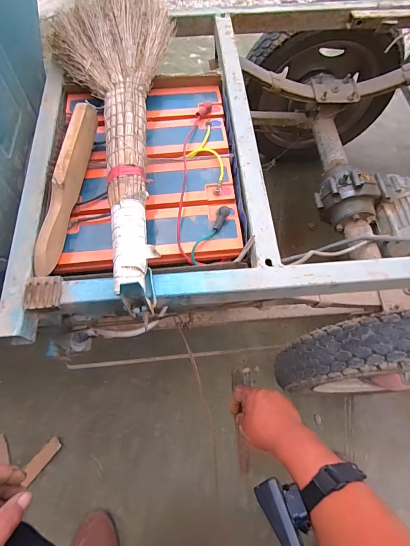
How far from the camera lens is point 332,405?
2.515 ft

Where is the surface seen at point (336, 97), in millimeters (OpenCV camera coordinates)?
(314, -420, 782)

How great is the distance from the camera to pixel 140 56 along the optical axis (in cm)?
50.8

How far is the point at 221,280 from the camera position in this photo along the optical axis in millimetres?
387

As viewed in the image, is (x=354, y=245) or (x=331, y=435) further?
(x=331, y=435)

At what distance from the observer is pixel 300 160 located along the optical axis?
108.1cm

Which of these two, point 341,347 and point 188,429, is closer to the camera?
point 341,347

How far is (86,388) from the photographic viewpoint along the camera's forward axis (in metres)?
0.764

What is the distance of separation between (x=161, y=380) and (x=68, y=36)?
2.310 ft

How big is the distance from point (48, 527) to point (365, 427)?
71.9 centimetres

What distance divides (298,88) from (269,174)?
32.5 cm

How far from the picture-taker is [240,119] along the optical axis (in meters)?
0.506

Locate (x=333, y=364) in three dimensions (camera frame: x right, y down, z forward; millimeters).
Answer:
(185, 132, 468)

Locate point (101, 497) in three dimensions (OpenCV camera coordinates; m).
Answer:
(-0.219, 0.476, 0.675)

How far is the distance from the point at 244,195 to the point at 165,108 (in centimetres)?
21.8

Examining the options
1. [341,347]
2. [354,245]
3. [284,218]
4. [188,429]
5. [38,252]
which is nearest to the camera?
[38,252]

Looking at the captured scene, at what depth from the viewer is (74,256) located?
473 mm

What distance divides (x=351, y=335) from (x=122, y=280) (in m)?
0.324

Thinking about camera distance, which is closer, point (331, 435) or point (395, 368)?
point (395, 368)

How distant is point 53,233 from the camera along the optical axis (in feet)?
1.312

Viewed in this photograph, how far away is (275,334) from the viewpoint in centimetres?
83.4

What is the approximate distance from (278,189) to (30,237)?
823 millimetres

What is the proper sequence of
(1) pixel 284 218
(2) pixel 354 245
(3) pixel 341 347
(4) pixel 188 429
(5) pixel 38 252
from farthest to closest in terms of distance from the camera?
(1) pixel 284 218 → (4) pixel 188 429 → (2) pixel 354 245 → (3) pixel 341 347 → (5) pixel 38 252
